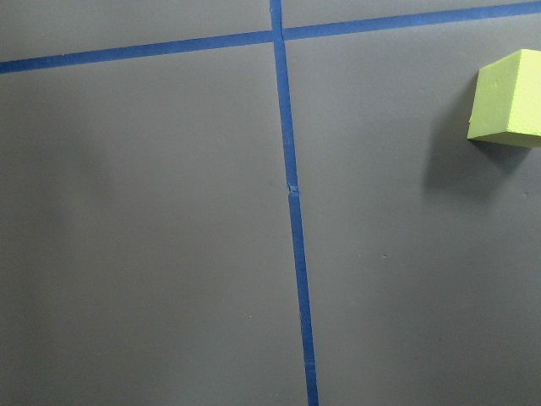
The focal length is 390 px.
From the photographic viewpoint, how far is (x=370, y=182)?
349 mm

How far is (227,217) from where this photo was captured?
35.5 centimetres

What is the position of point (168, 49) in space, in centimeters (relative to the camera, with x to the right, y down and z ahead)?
(-8.8, -13.5, 34.0)

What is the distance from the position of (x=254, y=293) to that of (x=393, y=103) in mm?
210

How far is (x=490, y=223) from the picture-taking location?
351 millimetres

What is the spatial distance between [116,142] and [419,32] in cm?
28.0

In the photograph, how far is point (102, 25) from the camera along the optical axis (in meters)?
0.339

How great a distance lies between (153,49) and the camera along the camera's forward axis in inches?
13.38

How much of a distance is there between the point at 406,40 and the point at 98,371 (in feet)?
1.352

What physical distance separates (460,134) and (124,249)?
317 mm

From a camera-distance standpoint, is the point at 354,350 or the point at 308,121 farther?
the point at 354,350

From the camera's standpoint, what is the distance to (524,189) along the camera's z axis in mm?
347

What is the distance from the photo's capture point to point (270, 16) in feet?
1.099

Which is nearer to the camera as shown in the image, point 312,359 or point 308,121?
point 308,121

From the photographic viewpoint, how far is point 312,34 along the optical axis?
336mm

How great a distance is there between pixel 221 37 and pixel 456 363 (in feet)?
1.196

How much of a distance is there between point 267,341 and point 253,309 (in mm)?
34

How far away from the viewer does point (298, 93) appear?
0.342 metres

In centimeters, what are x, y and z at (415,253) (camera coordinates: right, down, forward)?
(13.1, 4.3, 35.6)

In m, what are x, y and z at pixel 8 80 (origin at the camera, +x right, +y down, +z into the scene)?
(-0.231, -0.110, 0.345)
